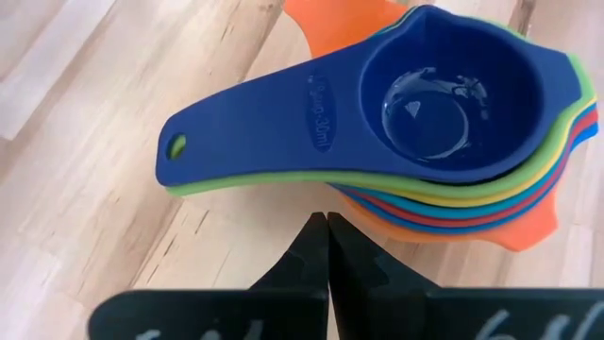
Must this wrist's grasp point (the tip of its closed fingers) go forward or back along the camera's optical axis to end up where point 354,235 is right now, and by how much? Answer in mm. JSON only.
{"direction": "back", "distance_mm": 25}

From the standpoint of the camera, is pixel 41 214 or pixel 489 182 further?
pixel 41 214

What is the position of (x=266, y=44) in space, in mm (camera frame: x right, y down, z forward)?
(-21, -83, 198)

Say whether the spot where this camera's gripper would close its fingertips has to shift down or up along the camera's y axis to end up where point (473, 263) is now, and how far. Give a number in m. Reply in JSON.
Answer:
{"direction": "down", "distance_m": 0.022}

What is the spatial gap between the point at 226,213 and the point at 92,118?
0.401ft

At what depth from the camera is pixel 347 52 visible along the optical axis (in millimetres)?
92

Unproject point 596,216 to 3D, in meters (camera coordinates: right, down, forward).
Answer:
(0.131, 0.020, 0.133)

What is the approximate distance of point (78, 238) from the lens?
175 mm

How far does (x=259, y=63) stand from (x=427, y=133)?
13.2 centimetres

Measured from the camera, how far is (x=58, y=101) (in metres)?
0.214

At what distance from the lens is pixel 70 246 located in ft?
0.571

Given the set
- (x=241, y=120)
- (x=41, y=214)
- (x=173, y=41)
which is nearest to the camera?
(x=241, y=120)

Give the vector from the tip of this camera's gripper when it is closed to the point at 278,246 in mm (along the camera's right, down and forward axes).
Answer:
(-21, 19, 44)

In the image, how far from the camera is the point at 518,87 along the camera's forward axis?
85 mm

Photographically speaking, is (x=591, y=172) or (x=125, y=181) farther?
(x=125, y=181)

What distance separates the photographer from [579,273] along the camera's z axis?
128 mm

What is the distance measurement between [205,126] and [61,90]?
185 mm

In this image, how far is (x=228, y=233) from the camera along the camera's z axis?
16.0 centimetres

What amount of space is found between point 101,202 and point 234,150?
131 mm

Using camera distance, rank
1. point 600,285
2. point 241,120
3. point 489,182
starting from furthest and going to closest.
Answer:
point 600,285
point 241,120
point 489,182

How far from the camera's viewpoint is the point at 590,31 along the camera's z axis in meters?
0.162

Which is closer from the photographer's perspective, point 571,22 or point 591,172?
point 591,172

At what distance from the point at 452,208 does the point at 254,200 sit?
4.16 inches

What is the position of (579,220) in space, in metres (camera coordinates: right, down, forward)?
(0.125, 0.021, 0.134)

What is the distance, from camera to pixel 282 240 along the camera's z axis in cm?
15.4

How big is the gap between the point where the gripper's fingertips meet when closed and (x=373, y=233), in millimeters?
47

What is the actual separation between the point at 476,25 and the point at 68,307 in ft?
0.730
